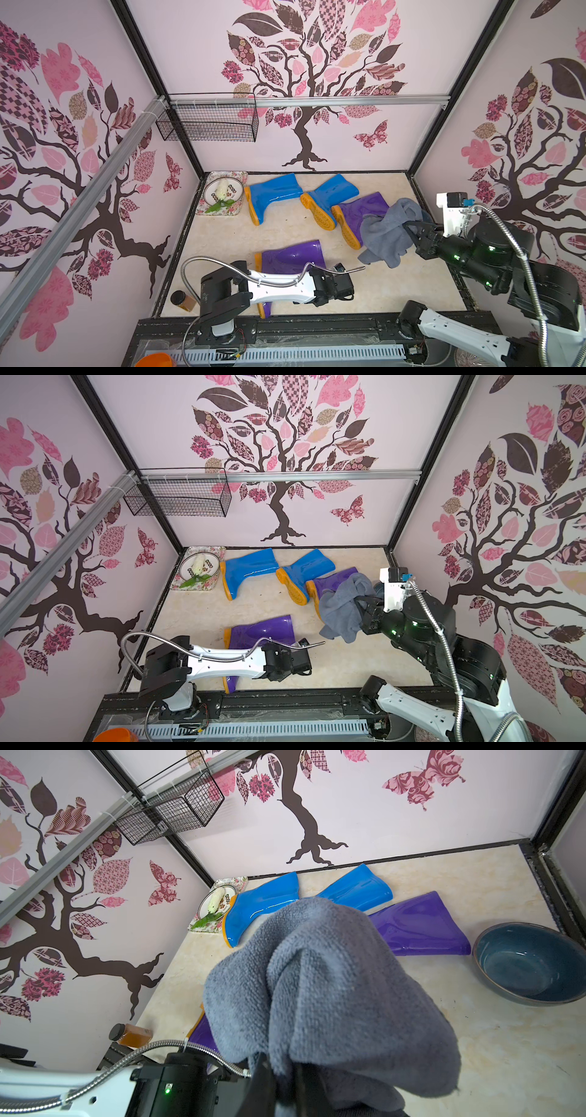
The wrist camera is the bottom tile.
### Please report the distance between the lens and the cloth at pixel (316, 987). I need it in cm. Number only.
7.4

### At what distance from the camera does point (245, 920) appear in cm? Number only.
74.6

### Camera distance of point (90, 848) in cm? Number only.
66.5

### What's the 3D distance point (200, 899) to the cloth at pixel (316, 987) in cm? Number only.
107.2

### Find the distance between point (200, 899) and the camera. I need it in cm. Number only.
103.6

### Is point (205, 945) less than 200 cm away from where the picture was taken?
Yes.

### Give the depth of point (260, 912) relative to the camera. I need it in cm. Number only.
74.5

